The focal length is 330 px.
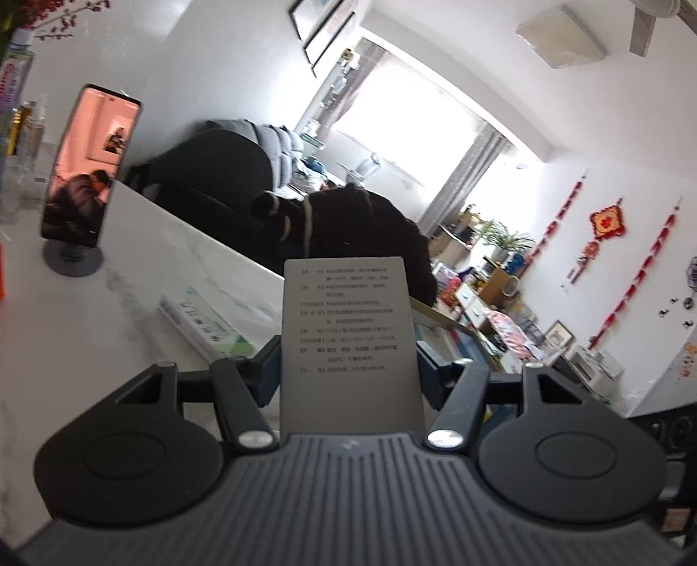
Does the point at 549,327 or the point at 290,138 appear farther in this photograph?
the point at 290,138

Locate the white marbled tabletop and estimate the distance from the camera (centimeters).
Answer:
(131, 283), 32.5 centimeters

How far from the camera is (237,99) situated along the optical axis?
1.410 meters

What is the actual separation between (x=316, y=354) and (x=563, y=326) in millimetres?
2966

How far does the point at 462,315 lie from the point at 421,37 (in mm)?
3325

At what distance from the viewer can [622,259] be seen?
2.039 meters

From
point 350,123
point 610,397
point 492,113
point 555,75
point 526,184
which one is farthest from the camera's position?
point 350,123

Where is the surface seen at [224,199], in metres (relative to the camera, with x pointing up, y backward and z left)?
(0.255, -1.104, 0.462)

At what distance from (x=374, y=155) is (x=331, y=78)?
1.339m

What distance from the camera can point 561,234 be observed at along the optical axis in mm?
2876

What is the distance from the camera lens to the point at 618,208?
2.233 metres

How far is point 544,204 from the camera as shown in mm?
3322

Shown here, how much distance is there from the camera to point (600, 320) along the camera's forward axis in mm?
2026

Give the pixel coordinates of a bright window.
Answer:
[405, 131]

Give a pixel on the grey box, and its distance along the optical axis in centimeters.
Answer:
[349, 340], 12.6 centimeters

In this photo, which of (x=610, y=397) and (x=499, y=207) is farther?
(x=499, y=207)

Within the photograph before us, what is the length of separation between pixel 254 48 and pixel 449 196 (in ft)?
13.566

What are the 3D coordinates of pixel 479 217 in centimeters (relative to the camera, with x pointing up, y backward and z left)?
(76.7, -452.2, -192.1)

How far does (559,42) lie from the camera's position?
4.968ft

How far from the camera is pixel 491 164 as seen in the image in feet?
14.923
